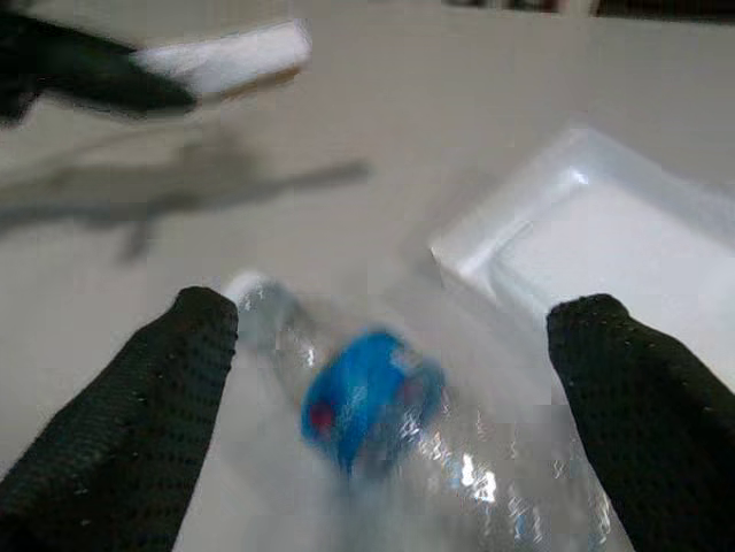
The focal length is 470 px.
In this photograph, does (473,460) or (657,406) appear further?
(473,460)

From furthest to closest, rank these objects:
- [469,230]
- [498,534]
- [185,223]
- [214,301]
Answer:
[185,223], [469,230], [498,534], [214,301]

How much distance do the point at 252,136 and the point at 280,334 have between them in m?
0.192

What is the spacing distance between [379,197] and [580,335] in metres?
0.204

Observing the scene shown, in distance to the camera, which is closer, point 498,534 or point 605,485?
point 605,485

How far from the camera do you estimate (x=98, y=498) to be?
56 mm

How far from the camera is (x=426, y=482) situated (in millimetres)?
162

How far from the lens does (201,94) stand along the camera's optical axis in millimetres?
231

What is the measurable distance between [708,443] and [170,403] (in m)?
0.074

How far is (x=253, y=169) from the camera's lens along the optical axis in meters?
0.305

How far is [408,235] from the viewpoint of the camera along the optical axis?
25.2 cm

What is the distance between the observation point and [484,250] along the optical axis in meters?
0.198

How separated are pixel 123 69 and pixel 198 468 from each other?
0.664 ft

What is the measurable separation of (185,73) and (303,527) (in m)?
0.204

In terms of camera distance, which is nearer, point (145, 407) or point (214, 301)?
point (145, 407)

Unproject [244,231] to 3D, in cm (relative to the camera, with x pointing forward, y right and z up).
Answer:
(26.0, -6.9, 2.3)

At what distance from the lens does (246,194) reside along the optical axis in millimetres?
286

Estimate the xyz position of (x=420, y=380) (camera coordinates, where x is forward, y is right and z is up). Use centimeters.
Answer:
(15.8, 1.8, -3.6)

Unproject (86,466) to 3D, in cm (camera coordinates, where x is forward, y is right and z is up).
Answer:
(5.6, -3.4, -2.3)

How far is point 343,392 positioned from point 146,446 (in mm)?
92

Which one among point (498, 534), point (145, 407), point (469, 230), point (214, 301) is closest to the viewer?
point (145, 407)

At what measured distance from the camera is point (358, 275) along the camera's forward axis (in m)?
0.230

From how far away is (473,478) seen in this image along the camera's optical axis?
0.159 meters
